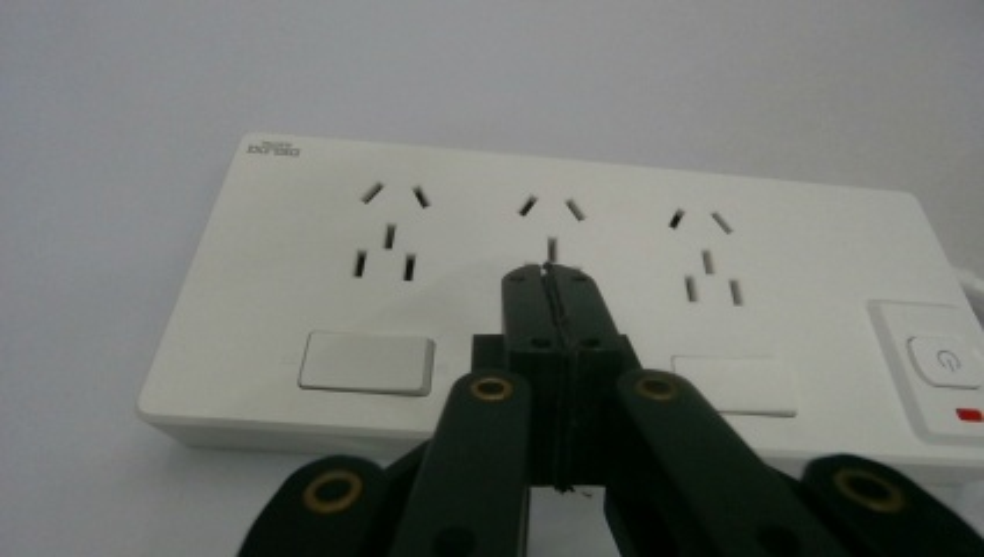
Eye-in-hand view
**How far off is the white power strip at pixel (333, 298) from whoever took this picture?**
~0.125m

